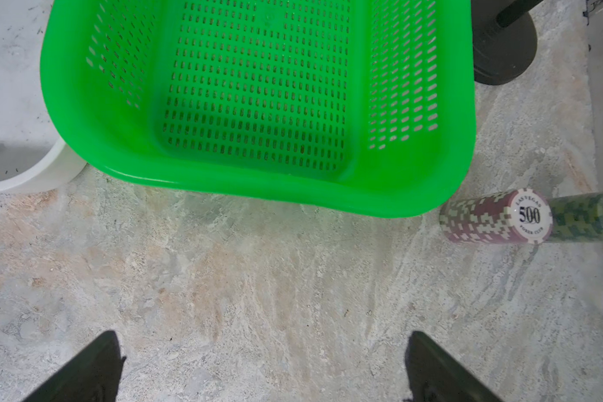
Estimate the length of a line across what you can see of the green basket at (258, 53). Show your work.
Real size: about 26.9 cm
Edges: (41, 60), (471, 60)
Apparent size = 471 - 41 = 430 px
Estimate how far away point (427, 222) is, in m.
0.284
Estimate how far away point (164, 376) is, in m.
0.226
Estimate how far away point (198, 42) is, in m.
0.275
